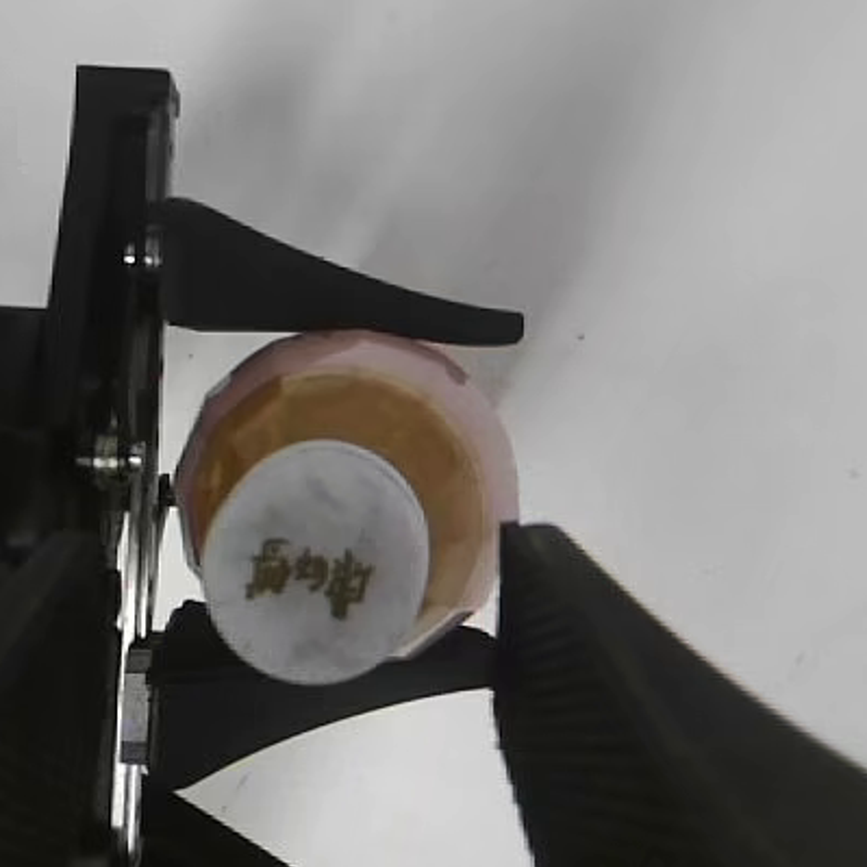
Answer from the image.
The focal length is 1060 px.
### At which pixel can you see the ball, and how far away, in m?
no ball in this image

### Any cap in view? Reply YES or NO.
YES

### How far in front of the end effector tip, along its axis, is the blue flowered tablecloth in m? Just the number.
no blue flowered tablecloth in view

